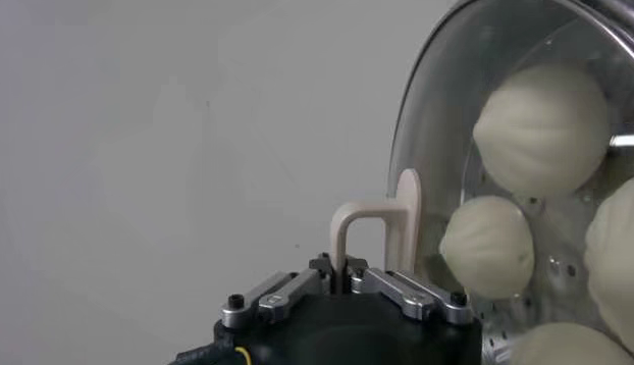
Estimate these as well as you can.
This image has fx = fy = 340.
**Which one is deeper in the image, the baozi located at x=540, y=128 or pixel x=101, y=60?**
pixel x=101, y=60

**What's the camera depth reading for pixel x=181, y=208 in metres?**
0.533

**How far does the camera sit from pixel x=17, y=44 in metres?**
0.507

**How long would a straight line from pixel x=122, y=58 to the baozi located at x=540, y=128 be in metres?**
0.561

